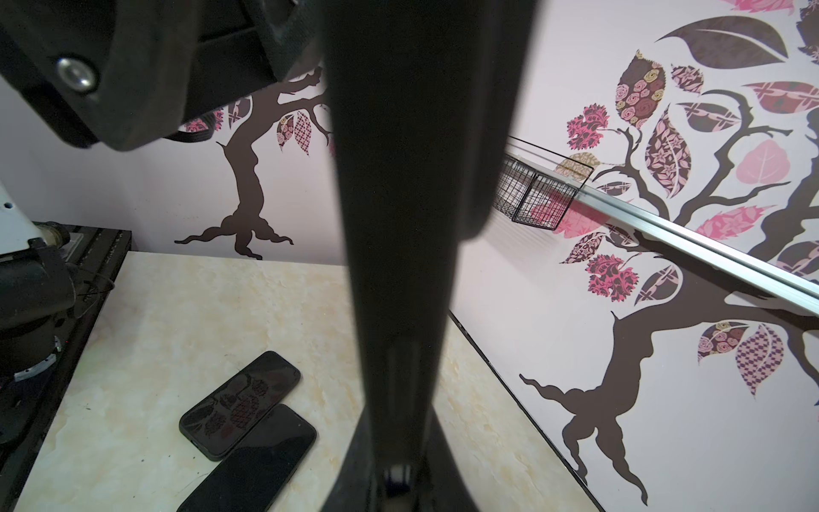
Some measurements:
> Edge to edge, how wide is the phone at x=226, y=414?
It's about 2.8 inches across.
